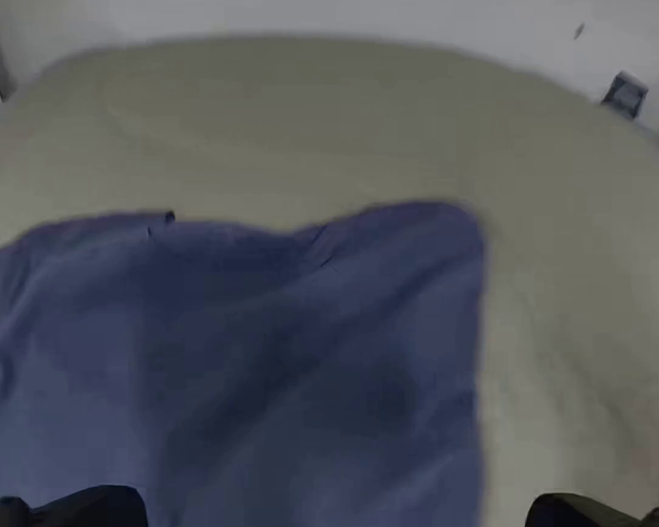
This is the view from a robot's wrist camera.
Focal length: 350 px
What distance separates the spot at (635, 288) from the camera? Approximately 30 cm.
how far apart the spot at (633, 467) and the spot at (139, 198) Approximately 51 cm.
please estimate depth for the spot at (461, 186) Approximately 35 cm.
Estimate depth: the spot at (133, 200). Approximately 30 cm.
How far is the spot at (598, 135) from the spot at (133, 200)? Approximately 83 cm.
